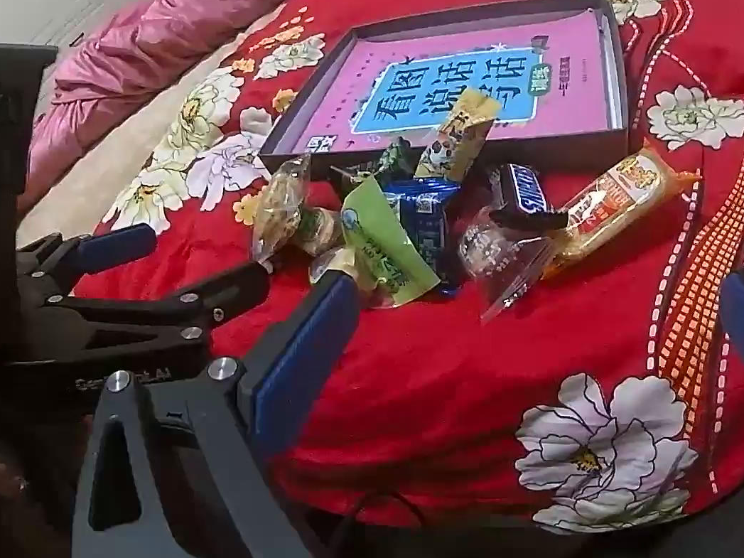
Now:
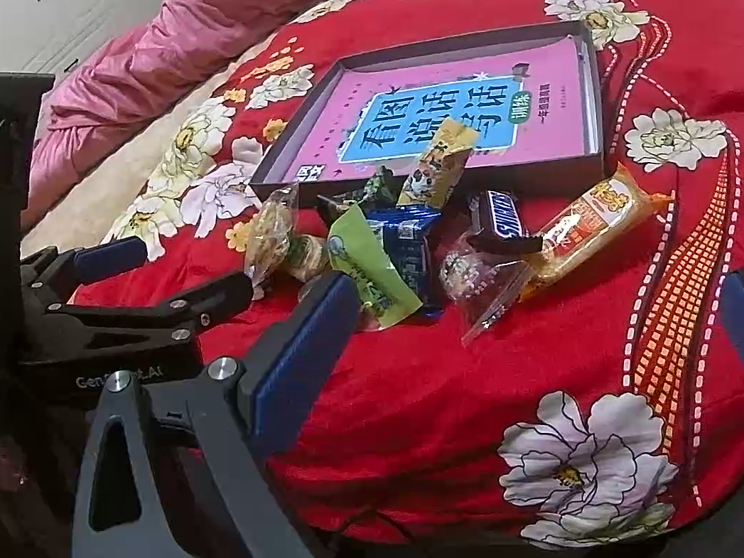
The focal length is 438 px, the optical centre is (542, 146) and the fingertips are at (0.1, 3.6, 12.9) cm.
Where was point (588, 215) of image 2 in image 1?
[614, 191]
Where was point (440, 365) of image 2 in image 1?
[454, 345]
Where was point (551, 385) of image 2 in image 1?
[573, 367]
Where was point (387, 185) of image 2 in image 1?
[404, 156]
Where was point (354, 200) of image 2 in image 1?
[370, 172]
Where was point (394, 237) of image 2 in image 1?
[411, 210]
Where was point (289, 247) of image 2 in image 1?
[300, 220]
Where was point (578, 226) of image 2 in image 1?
[604, 202]
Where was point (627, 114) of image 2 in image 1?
[649, 89]
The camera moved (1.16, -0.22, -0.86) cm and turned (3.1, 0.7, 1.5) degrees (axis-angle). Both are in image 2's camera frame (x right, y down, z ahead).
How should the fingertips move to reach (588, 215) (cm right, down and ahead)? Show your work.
In image 1: (614, 191)
Lens distortion: small
With the camera's turn undone = (614, 191) rotated by (-3.1, -0.7, -1.5) degrees = (610, 213)
Disparity in x = 610 - 588 = 22 px
Pixels from centre = 610 - 542 = 68 px
Depth = (focal length · move right - pixels from centre · move ahead) / disparity = (438 · 1.16 - 68 · (-0.86)) / 22 = (508.08 - (-58.48)) / 22 = 566.56 / 22 = 25.8 cm
Right of the camera = (x - centre x) · depth / focal length = (588 - 542) · 25.8 / 438 = 2.7 cm
Down from the camera = (y - centre y) · depth / focal length = (215 - 146) · 25.8 / 438 = 4.1 cm
From the fingertips = (right, down, depth) - fingertips = (2.7, 4.1, 25.8) - (0.1, 3.6, 12.9) = (2.6, 0.5, 12.9) cm
Between the fingers? no
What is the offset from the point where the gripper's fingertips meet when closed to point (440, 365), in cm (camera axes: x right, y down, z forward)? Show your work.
In image 1: (454, 345)
Lens distortion: too large to triangulate
Depth by eye ≈ 21.8 cm
Right of the camera ≈ -5.7 cm
Down from the camera ≈ 12.2 cm
From the fingertips = (right, down, depth) - fingertips = (-5.7, 12.2, 21.8) - (0.1, 3.6, 12.9) = (-5.8, 8.6, 8.9) cm
Between the fingers? no
